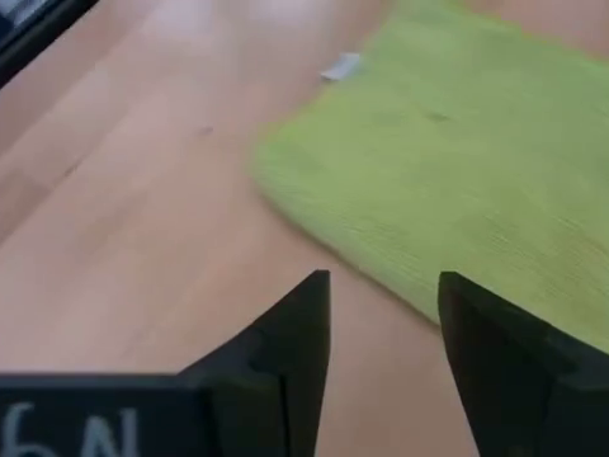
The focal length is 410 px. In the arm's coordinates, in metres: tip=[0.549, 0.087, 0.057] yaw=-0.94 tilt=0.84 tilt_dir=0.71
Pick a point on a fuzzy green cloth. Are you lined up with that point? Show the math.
Fuzzy green cloth: pixel (518, 164)
Where the gripper would land if lowered straight down: (377, 342)
Offset right in the image: about 0.064 m
Offset up in the image: about 0.074 m
Image right, in the arm's axes = (cos(yaw), sin(yaw)) = (cos(-0.94), sin(-0.94)) = (0.590, -0.808)
Image up, in the arm's axes = (-sin(yaw), cos(yaw)) = (0.808, 0.590)
Move = offset right * image right + offset up * image up = 0.064 * (0.590, -0.808) + 0.074 * (0.808, 0.590) = (0.098, -0.008) m
Target = tip + move = (0.549, 0.087) + (0.098, -0.008) = (0.647, 0.079) m
Distance to move = sqrt(0.098^2 + (-0.008)^2) = 0.098 m
Lined up (within 0.02 m)? 0.098 >= 0.02, so no
